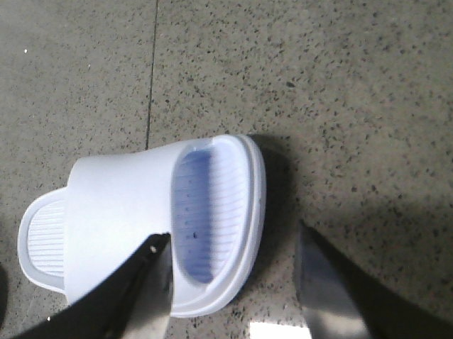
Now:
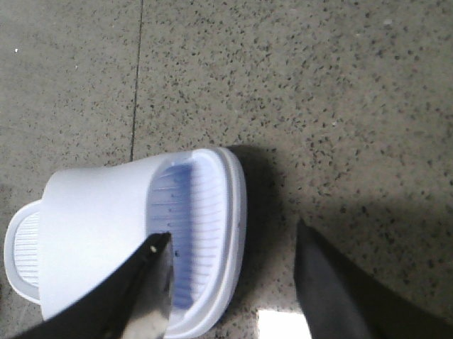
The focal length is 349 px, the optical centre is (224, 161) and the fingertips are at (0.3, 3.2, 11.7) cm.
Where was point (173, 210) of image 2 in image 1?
[191, 195]
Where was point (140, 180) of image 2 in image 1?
[164, 164]
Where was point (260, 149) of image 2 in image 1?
[274, 138]
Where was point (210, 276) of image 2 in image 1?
[230, 252]
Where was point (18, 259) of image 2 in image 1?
[32, 249]
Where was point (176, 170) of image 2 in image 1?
[196, 156]
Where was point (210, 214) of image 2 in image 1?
[230, 196]
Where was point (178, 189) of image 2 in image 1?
[196, 175]
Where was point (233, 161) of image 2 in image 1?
[253, 145]
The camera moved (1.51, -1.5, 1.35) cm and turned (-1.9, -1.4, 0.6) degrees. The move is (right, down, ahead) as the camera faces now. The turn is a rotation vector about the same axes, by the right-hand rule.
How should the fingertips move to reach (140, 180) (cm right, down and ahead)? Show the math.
In image 1: (164, 164)
Lens distortion: small
With the camera's turn undone = (164, 164) rotated by (1.9, 1.4, -0.6) degrees = (173, 153)
Shift in x = 173 - 140 = 33 px
Pixels from centre = 173 - 224 = -51 px
Depth = (focal length * move right - pixels from centre * move ahead) / shift = (349 * 1.51 - (-51) * 1.35) / 33 = (526.99 - (-68.85)) / 33 = 595.84 / 33 = 18.1 cm
Right of the camera = (x - centre x) * depth / focal length = (140 - 224) * 18.1 / 349 = -4.4 cm
Down from the camera = (y - centre y) * depth / focal length = (180 - 161) * 18.1 / 349 = 1.0 cm
From the fingertips = (right, down, depth) - fingertips = (-4.4, 1.0, 18.1) - (0.3, 3.2, 11.7) = (-4.7, -2.2, 6.4) cm
Between the fingers? no
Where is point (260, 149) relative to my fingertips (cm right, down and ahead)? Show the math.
In image 1: (274, 138)
Lens distortion: small
With the camera's turn undone = (274, 138) rotated by (1.9, 1.4, -0.6) degrees = (283, 126)
Shift in x = 283 - 260 = 23 px
Pixels from centre = 283 - 224 = 59 px
Depth = (focal length * move right - pixels from centre * move ahead) / shift = (349 * 1.51 - 59 * 1.35) / 23 = (526.99 - 79.65) / 23 = 447.34 / 23 = 19.4 cm
Right of the camera = (x - centre x) * depth / focal length = (260 - 224) * 19.4 / 349 = 2.0 cm
Down from the camera = (y - centre y) * depth / focal length = (149 - 161) * 19.4 / 349 = -0.7 cm
From the fingertips = (right, down, depth) - fingertips = (2.0, -0.7, 19.4) - (0.3, 3.2, 11.7) = (1.7, -3.9, 7.7) cm
Between the fingers? no
